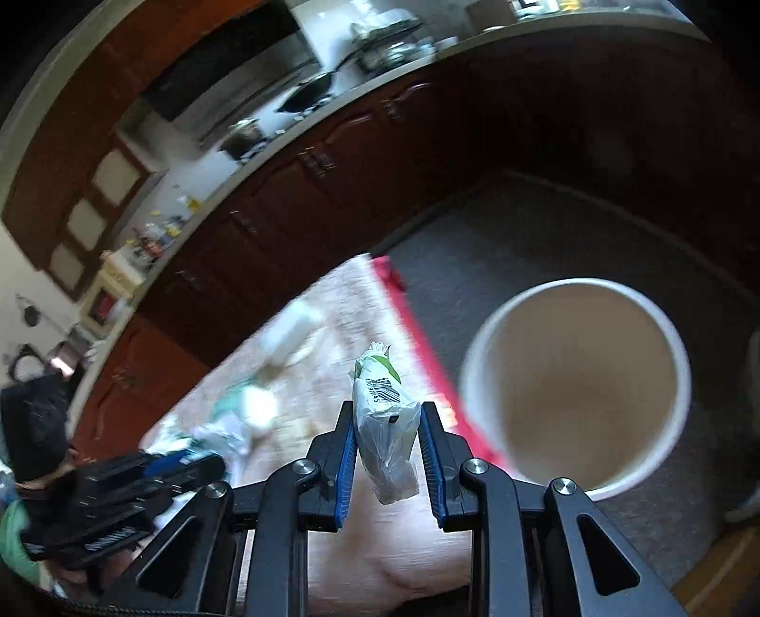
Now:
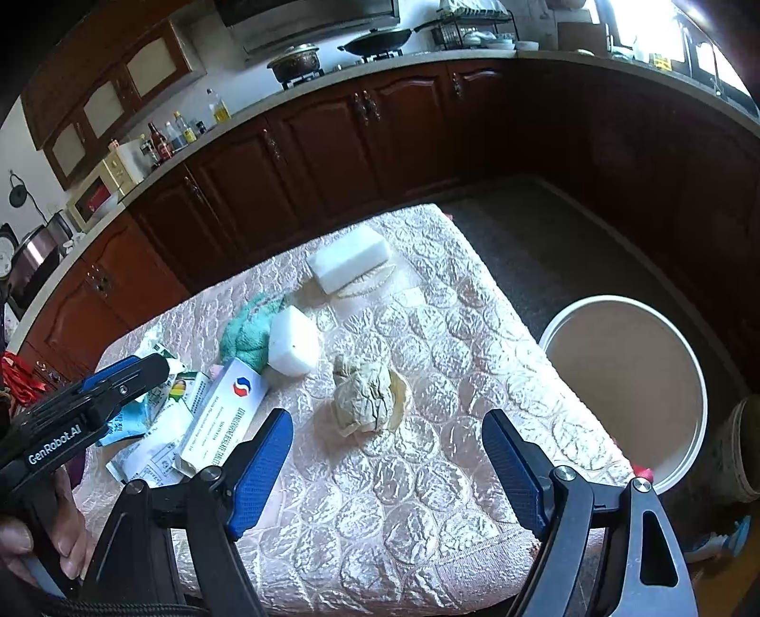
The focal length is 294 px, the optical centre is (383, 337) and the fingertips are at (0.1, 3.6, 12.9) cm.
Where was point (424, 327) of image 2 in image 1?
[342, 379]
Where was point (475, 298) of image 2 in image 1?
[377, 343]
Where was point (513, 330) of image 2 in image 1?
[402, 365]
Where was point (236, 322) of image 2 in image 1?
[219, 404]
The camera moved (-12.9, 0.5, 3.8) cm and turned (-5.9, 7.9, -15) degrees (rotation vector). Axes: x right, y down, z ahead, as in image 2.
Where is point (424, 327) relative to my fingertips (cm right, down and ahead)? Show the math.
Same point in image 1: (342, 379)
Lens distortion: small
Without the rotation = (342, 379) rotated by (5.9, -7.9, 15) degrees = (295, 332)
Shift in x = 295 - 424 = -129 px
Pixels from centre = 295 - 383 = -88 px
Depth = (focal length · move right - pixels from centre · move ahead) / shift = (294 · (-12.9) - (-88) · 3.8) / (-129) = (-3792.6 - (-334.4)) / (-129) = -3458.2 / (-129) = 26.8 cm
Right of the camera = (x - centre x) · depth / focal length = (424 - 383) · 26.8 / 294 = 3.7 cm
Down from the camera = (y - centre y) · depth / focal length = (327 - 337) · 26.8 / 294 = -0.9 cm
From the fingertips = (right, down, depth) - fingertips = (3.7, -0.9, 26.8) - (0.1, 3.6, 12.9) = (3.6, -4.5, 13.9) cm
If I closed now, would that point be between the fingertips? no
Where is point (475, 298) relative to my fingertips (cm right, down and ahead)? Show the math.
Same point in image 1: (377, 343)
Lens distortion: small
Without the rotation = (377, 343) rotated by (5.9, -7.9, 15) degrees = (339, 306)
Shift in x = 339 - 475 = -136 px
Pixels from centre = 339 - 383 = -44 px
Depth = (focal length · move right - pixels from centre · move ahead) / shift = (294 · (-12.9) - (-44) · 3.8) / (-136) = (-3792.6 - (-167.2)) / (-136) = -3625.4 / (-136) = 26.7 cm
Right of the camera ≈ 8.6 cm
Down from the camera ≈ -3.7 cm
From the fingertips = (right, down, depth) - fingertips = (8.6, -3.7, 26.7) - (0.1, 3.6, 12.9) = (8.5, -7.3, 13.8) cm
If I closed now, would that point be between the fingertips? no
